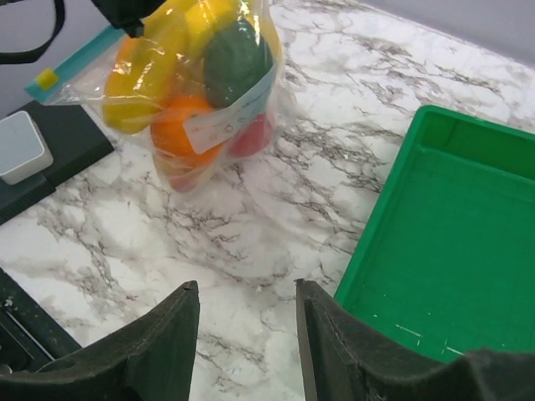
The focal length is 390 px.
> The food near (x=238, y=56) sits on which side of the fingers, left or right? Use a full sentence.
To center on the food near (x=238, y=56), the arm must translate left.
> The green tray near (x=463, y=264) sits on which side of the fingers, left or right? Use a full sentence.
To center on the green tray near (x=463, y=264), the arm must translate right.
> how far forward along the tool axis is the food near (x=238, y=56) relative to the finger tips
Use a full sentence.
The approach depth from the fingertips to the food near (x=238, y=56) is about 241 millimeters.
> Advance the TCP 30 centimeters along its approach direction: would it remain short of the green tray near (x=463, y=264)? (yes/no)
no
